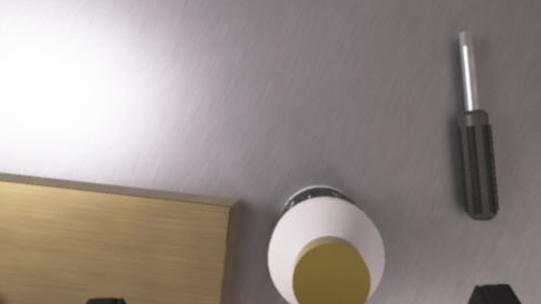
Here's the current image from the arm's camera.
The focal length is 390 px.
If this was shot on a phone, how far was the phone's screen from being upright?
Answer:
85°.
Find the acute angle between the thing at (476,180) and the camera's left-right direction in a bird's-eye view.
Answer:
85°.
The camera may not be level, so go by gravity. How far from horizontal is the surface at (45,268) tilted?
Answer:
0°.
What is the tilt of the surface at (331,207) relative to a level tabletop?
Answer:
57°.
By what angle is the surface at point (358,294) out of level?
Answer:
0°.
